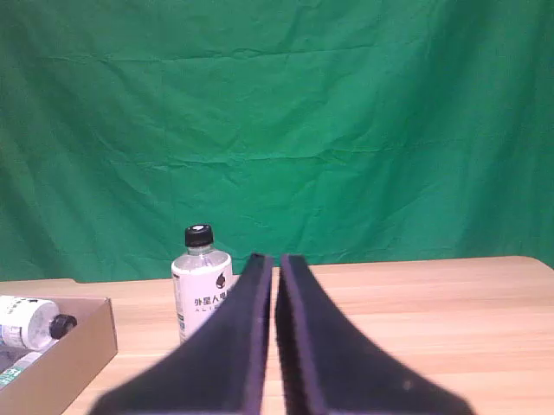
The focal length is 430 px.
- For the log: distance between the spot at pixel (495, 33) and the spot at pixel (223, 190) (meters)?
- 0.74 m
- Report the point-to-point distance between the spot at pixel (142, 271) and the spot at pixel (305, 118). Measure in meters.
- 0.62 m
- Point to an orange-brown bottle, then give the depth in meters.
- I don't see the orange-brown bottle anywhere in the frame.
- From the wooden table at pixel (433, 320), how far is the spot at pixel (183, 290) (meters)?
- 0.37 m
